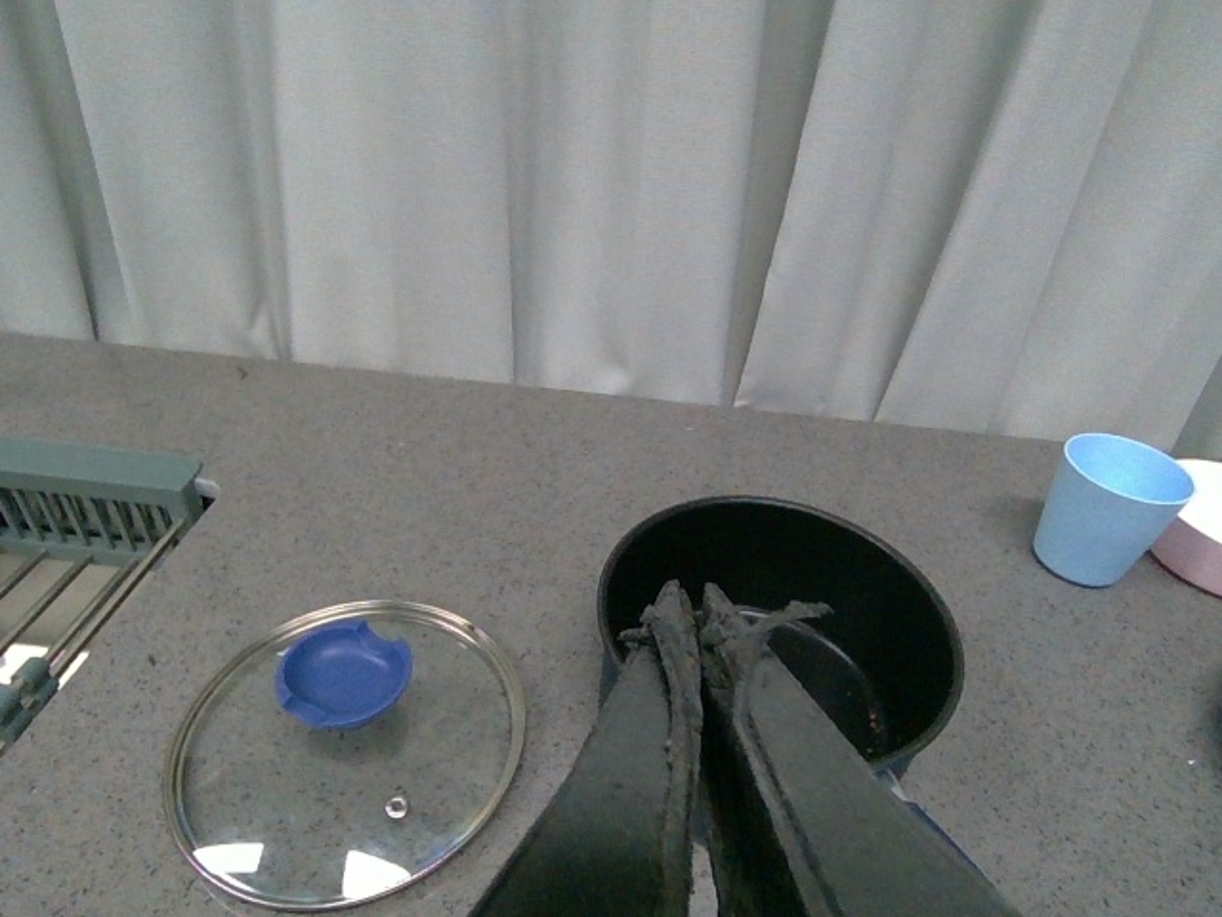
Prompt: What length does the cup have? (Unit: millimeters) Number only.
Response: 103

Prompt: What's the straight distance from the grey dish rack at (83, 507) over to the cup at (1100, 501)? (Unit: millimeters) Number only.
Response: 710

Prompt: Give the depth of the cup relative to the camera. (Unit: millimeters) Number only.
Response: 478

